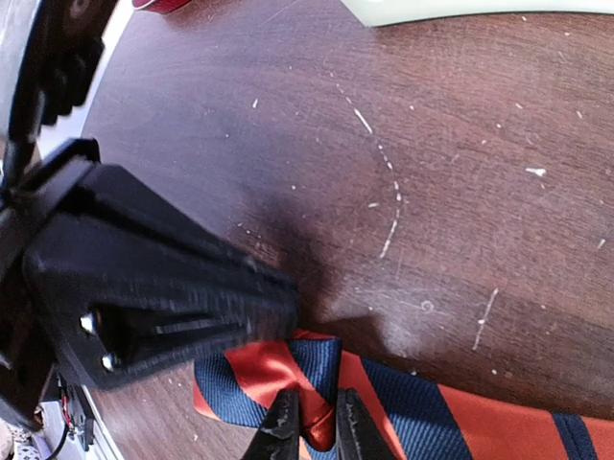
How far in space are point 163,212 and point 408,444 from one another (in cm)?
9.9

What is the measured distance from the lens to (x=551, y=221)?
0.236ft

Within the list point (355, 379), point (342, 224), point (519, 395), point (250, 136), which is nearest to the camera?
point (519, 395)

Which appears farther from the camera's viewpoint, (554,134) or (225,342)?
(225,342)

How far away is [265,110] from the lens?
14.1 cm

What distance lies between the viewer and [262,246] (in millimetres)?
129

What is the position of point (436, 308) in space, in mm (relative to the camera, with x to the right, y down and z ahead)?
(36, 23, 88)

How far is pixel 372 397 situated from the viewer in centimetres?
8.5

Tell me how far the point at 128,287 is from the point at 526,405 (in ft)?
0.363

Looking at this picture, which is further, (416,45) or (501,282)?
(416,45)

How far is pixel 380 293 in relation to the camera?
0.099 metres

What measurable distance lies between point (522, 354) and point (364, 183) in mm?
73

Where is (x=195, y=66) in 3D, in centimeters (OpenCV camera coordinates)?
(-7.7, -10.7, 18.8)

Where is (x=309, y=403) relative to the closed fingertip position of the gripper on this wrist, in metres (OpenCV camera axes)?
(-0.002, -0.004, -0.008)

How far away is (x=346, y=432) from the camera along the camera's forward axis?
70 millimetres

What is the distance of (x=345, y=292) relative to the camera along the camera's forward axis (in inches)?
4.16

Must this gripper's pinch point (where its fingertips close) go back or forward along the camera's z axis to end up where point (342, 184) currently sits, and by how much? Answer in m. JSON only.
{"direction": "forward", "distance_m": 0.020}

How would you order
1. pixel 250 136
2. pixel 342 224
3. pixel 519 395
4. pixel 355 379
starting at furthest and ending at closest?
pixel 250 136
pixel 342 224
pixel 355 379
pixel 519 395

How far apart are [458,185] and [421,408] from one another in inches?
2.56

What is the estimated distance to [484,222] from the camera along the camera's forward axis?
0.273 feet

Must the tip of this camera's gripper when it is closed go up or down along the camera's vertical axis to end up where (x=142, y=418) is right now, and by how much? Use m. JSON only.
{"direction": "down", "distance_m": 0.076}

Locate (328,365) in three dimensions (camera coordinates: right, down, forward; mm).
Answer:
(5, 39, 86)

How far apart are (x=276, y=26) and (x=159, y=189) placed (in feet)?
0.387

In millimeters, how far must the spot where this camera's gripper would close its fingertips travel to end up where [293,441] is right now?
25

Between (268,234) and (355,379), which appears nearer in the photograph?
(355,379)

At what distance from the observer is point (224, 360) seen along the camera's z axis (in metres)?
0.103

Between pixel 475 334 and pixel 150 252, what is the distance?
9.2 cm
